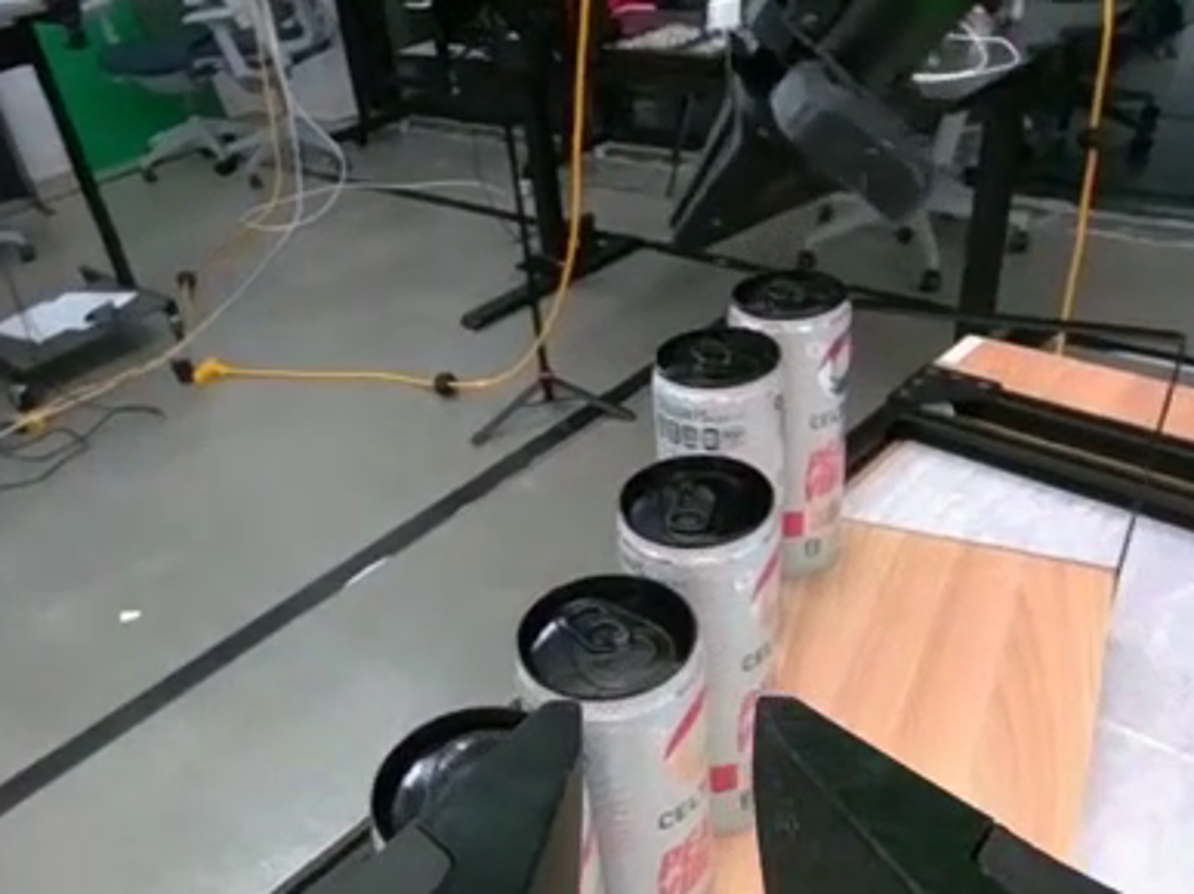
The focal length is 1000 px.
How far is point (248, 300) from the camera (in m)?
3.30
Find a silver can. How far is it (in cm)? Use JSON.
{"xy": [794, 306], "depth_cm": 46.2}
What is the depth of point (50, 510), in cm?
240.8
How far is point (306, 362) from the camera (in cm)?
289.8
